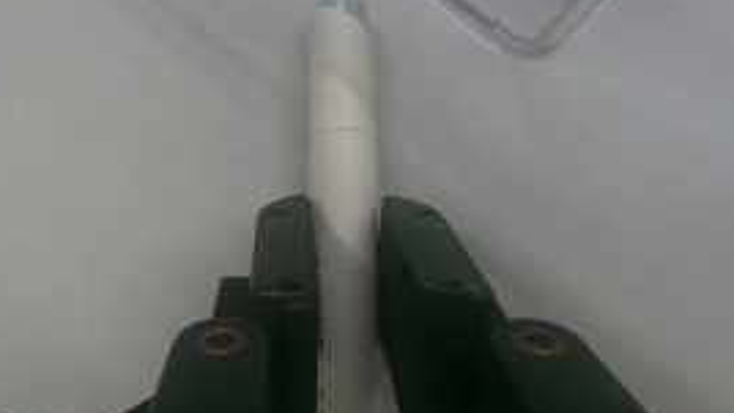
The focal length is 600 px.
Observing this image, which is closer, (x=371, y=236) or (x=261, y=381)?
(x=261, y=381)

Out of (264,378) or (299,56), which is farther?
(299,56)

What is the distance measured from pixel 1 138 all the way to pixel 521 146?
0.340 feet

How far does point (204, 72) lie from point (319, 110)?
0.107 ft

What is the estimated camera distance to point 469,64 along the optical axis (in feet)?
0.419

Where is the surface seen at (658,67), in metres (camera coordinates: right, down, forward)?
(0.060, -0.029, 0.135)

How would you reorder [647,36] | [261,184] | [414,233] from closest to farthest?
[414,233] → [261,184] → [647,36]

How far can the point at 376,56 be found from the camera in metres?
0.125

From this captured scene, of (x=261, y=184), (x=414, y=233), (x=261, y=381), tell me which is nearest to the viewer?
(x=261, y=381)

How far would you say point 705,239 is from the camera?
0.415ft

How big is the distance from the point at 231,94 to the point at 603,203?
0.253ft

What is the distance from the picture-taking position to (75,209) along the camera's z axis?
0.107 metres

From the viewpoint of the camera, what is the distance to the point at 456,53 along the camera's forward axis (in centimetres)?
12.8

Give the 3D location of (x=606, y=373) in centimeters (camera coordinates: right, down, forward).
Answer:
(2.5, 1.7, 6.6)

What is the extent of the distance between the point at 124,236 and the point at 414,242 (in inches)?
2.29

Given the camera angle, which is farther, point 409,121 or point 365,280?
point 409,121

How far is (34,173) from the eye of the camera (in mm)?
107

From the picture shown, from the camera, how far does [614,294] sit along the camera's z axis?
0.121 metres

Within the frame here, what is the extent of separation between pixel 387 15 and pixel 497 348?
0.269 feet

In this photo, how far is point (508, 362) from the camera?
6.7 centimetres

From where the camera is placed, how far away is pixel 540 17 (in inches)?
5.24

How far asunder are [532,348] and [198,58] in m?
0.086

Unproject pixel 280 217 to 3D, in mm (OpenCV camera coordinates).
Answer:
(-13, 2, 87)
